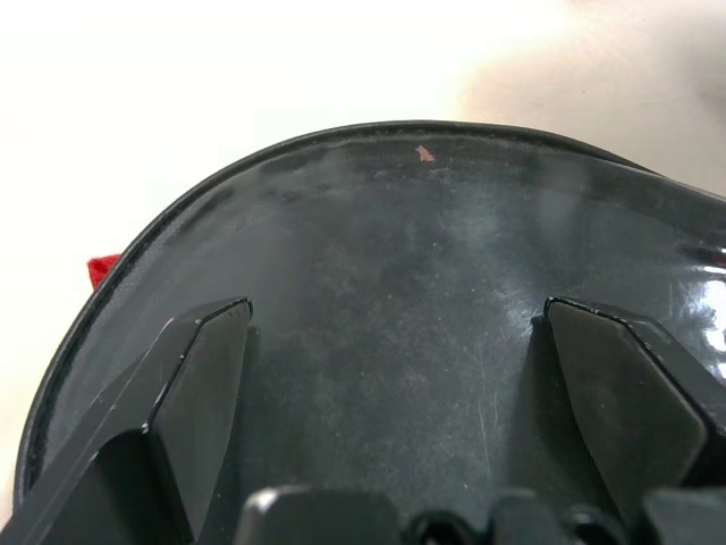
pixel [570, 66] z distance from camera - 7 inches.
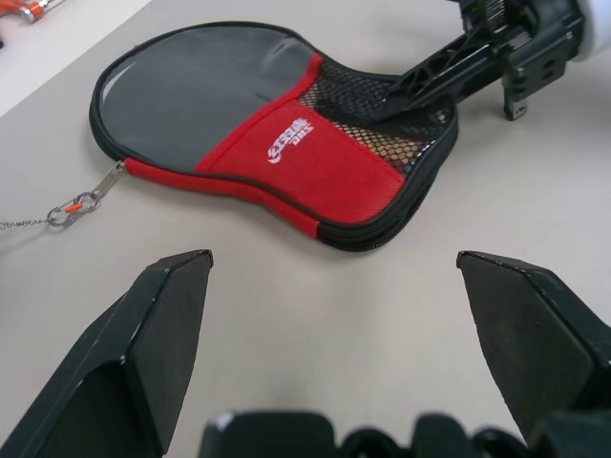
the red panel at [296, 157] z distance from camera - 9 inches.
